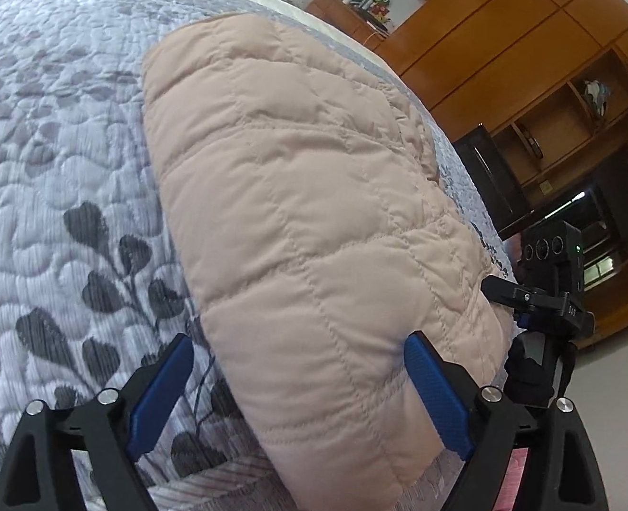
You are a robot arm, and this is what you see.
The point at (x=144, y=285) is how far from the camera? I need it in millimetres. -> About 123mm
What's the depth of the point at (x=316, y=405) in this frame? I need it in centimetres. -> About 10cm
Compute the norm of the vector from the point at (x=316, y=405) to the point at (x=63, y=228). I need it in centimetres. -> About 14cm
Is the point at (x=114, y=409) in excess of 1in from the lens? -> Yes
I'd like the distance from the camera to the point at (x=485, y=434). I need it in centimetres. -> About 6cm
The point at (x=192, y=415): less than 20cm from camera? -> Yes
